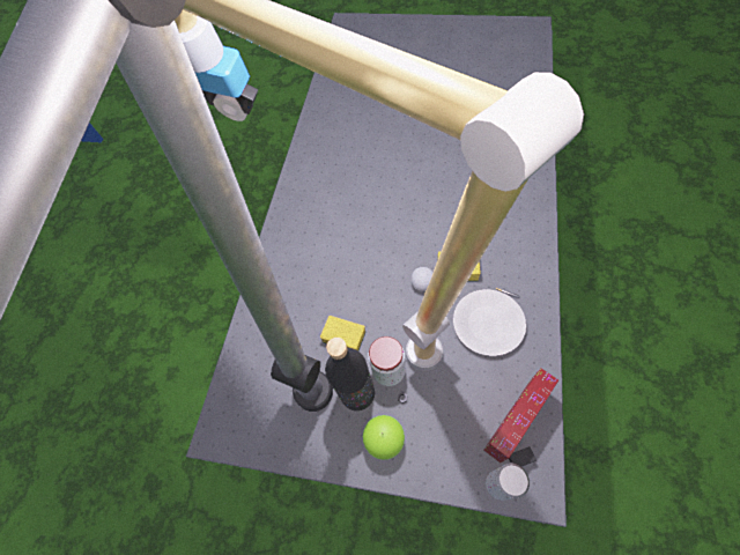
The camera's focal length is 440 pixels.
Camera-to-box located at (x=520, y=416) range in inches?

32.3

Camera-to-sponge located at (x=343, y=331) range in inches?

38.9

Camera-to-point (x=400, y=295) range in inches?

41.6

Camera-to-ball located at (x=421, y=278) range in inches?

39.9

